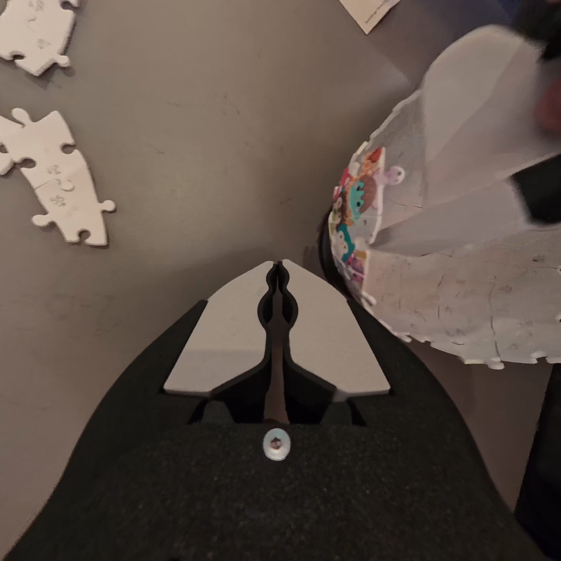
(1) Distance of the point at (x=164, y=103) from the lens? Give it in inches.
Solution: 5.4
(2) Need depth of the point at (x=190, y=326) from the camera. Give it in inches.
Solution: 3.3
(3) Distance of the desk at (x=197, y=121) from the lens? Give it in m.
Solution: 0.144
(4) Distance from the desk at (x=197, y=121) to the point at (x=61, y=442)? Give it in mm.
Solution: 187
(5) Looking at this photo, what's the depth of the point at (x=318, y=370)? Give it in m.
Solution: 0.068
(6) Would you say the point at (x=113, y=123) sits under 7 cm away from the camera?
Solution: no
